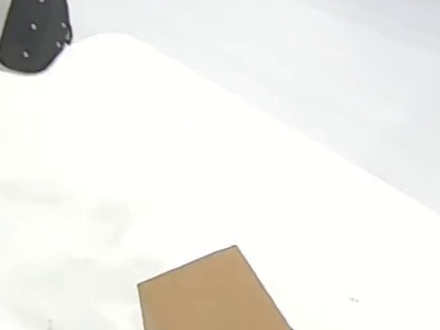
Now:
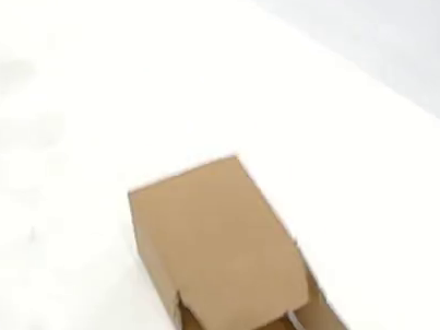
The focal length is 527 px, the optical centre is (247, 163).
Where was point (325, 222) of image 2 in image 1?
[321, 304]
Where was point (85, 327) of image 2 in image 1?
out of view
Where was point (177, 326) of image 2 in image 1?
out of view
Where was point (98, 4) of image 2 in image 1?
[107, 106]
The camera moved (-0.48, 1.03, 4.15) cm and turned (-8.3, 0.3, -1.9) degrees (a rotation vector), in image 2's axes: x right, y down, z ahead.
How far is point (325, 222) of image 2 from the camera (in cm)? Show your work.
Match in image 1: (321, 304)
Lens distortion: small
Corrected for the turn = (321, 304) rotated by (8.3, -0.3, 1.9) degrees = (313, 227)
Disparity in x = 313 − 325 = -12 px
Pixels from centre = 313 − 247 = 66 px
Depth = (focal length × move right − pixels from centre × move ahead) / disparity = (527 × (-0.48) − 66 × 4.15) / (-12) = (-252.96 − 273.9) / (-12) = -526.86 / (-12) = 43.9 cm
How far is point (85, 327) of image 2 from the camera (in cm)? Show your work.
Match in image 1: out of view, so can't triangulate
Depth ≈ 37.2 cm
